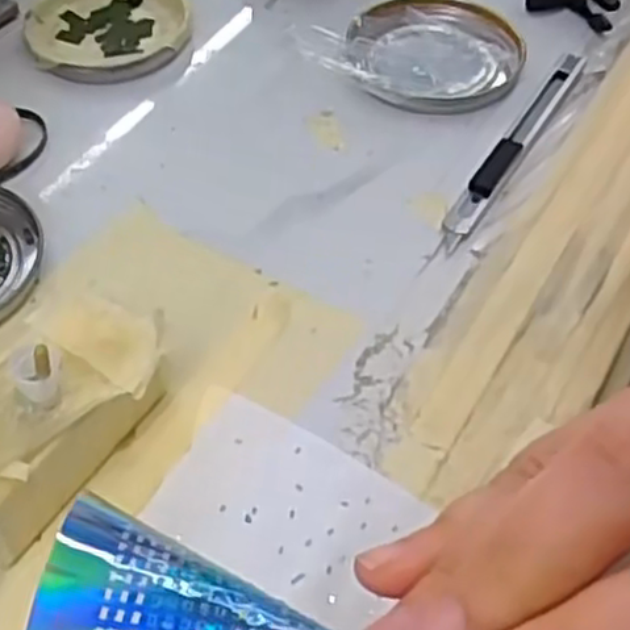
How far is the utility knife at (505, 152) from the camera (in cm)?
37.6
